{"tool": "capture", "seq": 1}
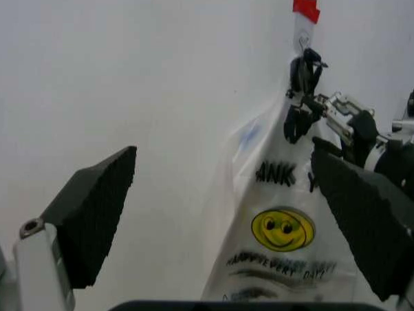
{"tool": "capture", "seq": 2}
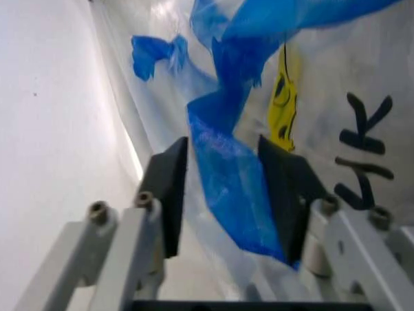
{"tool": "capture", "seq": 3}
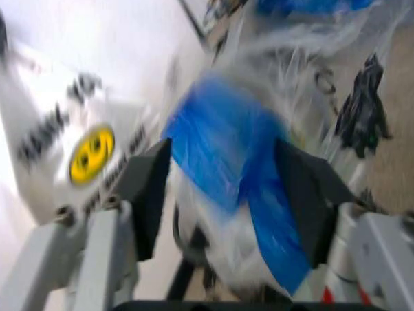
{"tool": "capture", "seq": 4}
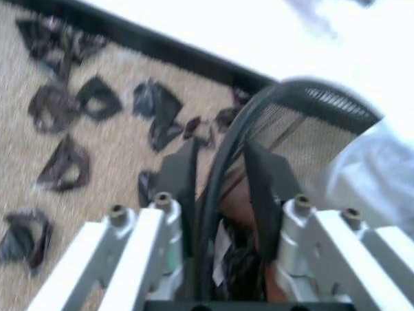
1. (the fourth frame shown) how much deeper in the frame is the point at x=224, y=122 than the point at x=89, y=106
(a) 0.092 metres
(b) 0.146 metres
a
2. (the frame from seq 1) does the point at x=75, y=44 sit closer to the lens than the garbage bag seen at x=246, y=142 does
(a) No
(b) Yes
b
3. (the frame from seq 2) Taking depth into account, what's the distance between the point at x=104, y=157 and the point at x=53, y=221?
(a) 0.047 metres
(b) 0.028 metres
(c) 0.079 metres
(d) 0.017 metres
c
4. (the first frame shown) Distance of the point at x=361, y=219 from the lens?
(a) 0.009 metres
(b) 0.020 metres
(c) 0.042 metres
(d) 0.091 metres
d
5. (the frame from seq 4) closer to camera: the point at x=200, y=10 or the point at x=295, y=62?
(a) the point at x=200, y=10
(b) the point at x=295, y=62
a
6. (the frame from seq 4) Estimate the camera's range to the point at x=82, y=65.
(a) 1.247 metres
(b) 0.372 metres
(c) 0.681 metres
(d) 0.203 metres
b
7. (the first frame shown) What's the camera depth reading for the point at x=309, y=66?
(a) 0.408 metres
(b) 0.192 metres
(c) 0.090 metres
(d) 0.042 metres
a
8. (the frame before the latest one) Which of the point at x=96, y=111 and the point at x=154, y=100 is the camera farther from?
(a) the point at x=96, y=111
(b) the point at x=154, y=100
b
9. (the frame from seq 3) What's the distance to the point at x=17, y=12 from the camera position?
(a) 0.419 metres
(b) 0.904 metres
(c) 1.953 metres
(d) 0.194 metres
a
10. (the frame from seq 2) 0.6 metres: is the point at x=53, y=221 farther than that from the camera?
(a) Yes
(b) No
b
